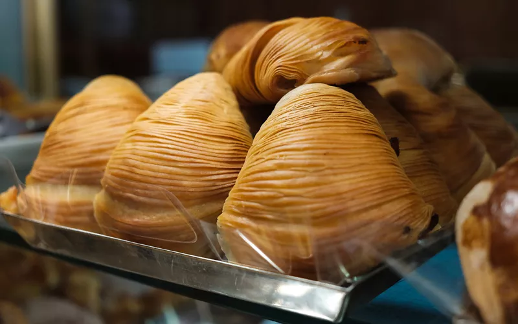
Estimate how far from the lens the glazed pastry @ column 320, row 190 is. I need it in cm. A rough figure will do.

around 36 centimeters

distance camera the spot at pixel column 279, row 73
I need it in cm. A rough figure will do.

around 41 centimeters

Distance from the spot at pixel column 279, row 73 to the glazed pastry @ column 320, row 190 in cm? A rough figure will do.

around 8 centimeters

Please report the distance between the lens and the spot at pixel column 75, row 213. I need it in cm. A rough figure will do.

around 46 centimeters

